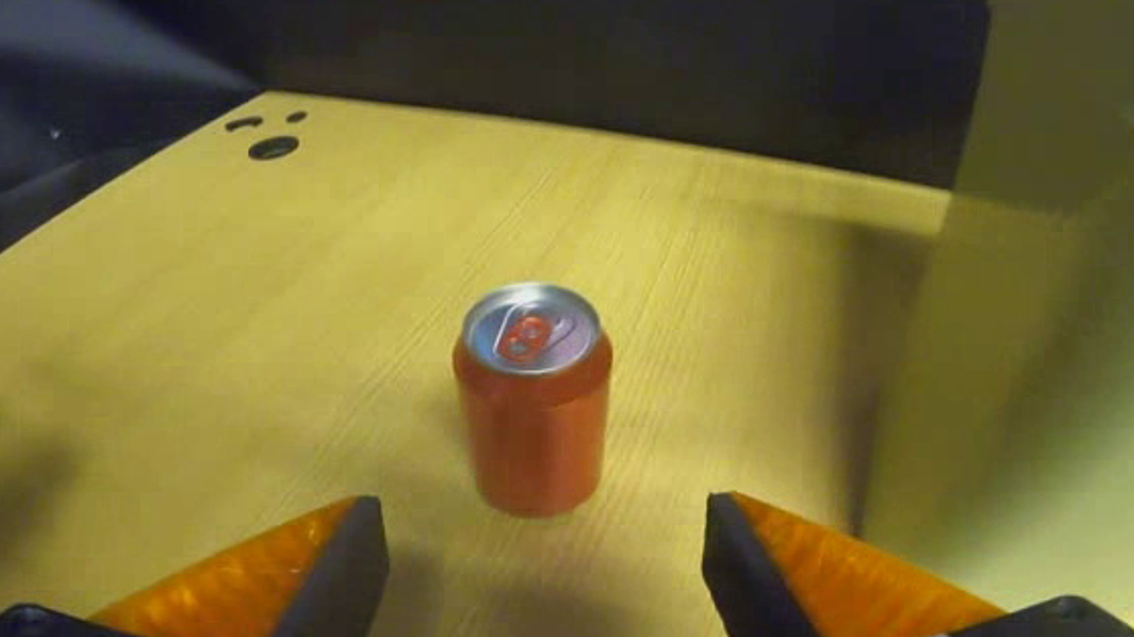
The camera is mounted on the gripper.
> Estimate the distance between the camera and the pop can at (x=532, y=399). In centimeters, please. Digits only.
22.8
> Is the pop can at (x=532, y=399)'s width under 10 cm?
Yes
